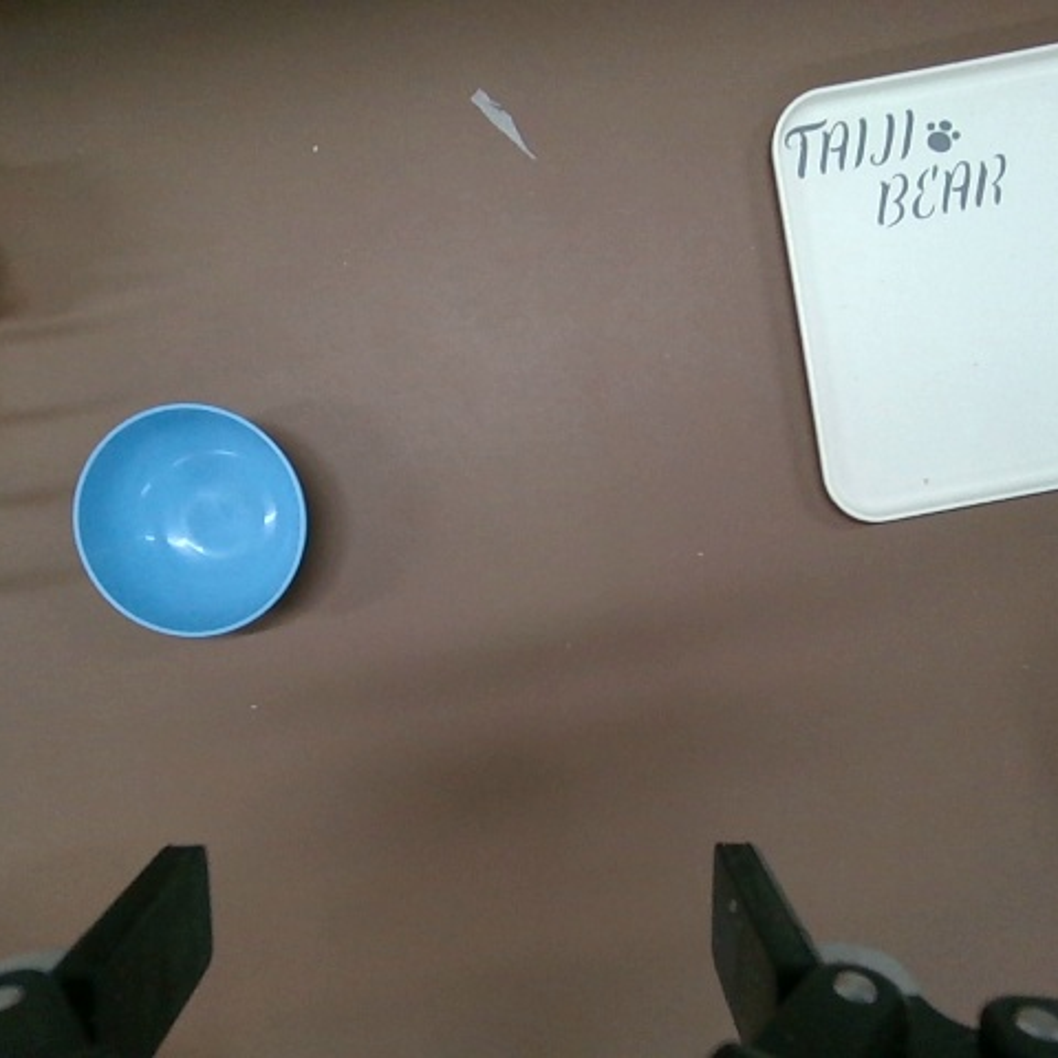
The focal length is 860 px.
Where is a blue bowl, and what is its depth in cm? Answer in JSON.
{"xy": [190, 505], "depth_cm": 52.3}
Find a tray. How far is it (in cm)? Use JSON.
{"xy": [999, 219], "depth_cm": 51.9}
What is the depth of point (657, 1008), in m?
0.556
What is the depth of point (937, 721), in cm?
54.3
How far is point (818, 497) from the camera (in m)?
0.533
